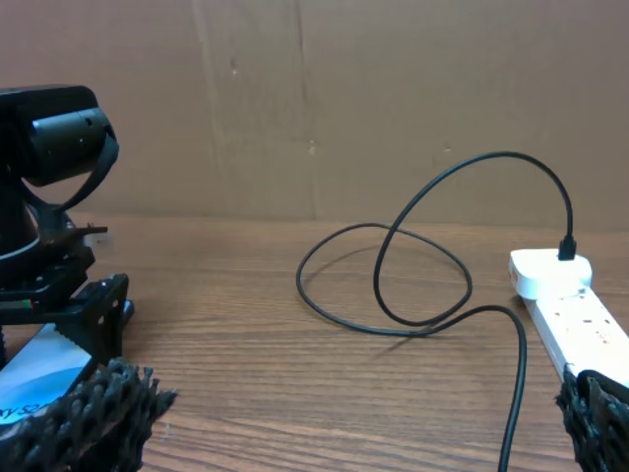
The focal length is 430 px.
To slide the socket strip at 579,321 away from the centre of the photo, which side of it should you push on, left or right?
Left.
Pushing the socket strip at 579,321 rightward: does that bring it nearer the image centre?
No.
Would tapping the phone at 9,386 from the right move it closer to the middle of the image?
No.
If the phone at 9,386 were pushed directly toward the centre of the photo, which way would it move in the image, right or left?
Right.
